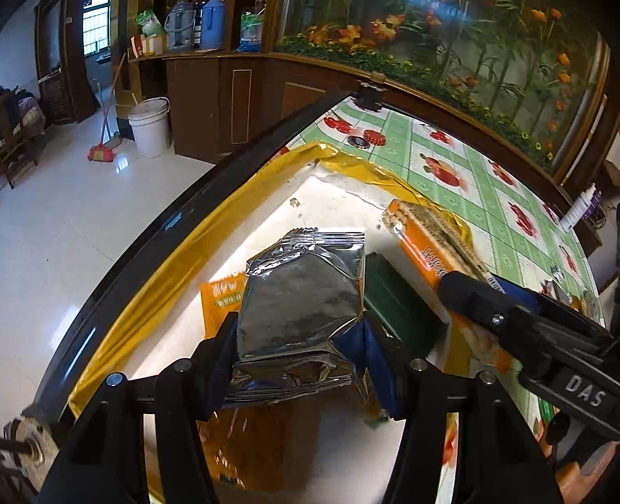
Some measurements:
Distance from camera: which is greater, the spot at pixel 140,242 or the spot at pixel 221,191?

the spot at pixel 221,191

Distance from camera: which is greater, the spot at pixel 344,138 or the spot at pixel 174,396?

the spot at pixel 344,138

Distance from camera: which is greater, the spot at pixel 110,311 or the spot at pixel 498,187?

the spot at pixel 498,187

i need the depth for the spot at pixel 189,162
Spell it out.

fifty-seven inches

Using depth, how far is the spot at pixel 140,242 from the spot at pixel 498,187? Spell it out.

twenty-four inches

